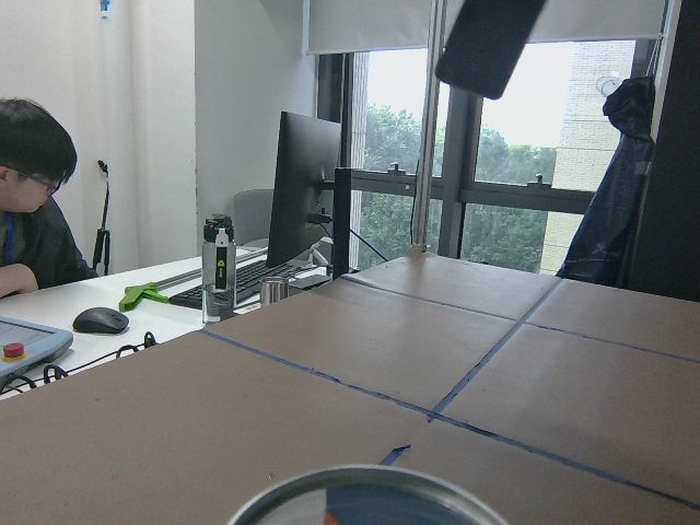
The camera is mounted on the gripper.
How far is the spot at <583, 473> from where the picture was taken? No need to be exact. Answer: around 20in
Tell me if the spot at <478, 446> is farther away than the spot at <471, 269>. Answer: no
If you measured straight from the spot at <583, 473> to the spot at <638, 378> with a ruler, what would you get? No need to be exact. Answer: around 11in
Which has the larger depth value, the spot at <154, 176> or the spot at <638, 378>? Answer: the spot at <154, 176>
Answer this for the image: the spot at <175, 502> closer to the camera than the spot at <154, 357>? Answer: yes
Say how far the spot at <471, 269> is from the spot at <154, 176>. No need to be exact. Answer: around 69in
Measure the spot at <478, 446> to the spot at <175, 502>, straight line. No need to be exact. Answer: around 12in
